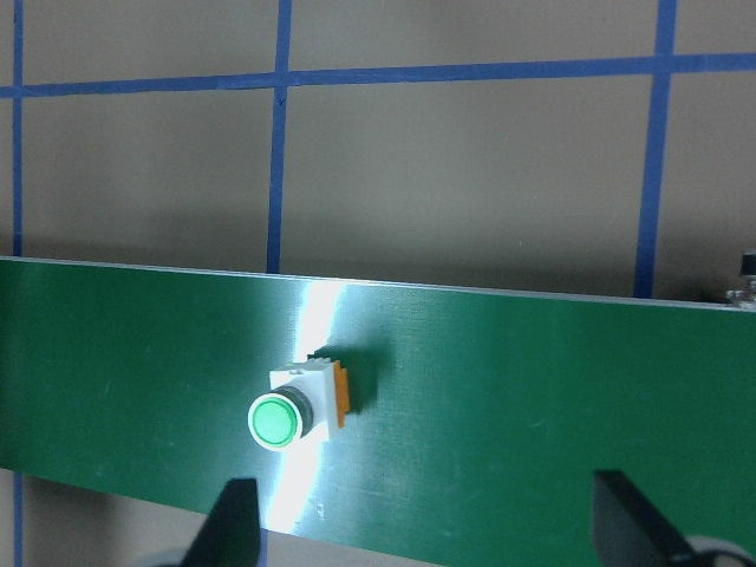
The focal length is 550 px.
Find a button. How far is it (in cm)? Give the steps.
Location: (291, 412)
Edges: (254, 401), (294, 441)
Span in the image = √((294 - 254)² + (441 - 401)²) = 57 px
Real span ≈ 2.8 cm
Depth = focal length · real span / span in the image = 550 · 2.8 / 57 = 27.0 cm
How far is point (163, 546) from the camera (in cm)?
43.4
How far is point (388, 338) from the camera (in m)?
0.298
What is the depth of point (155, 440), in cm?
34.5
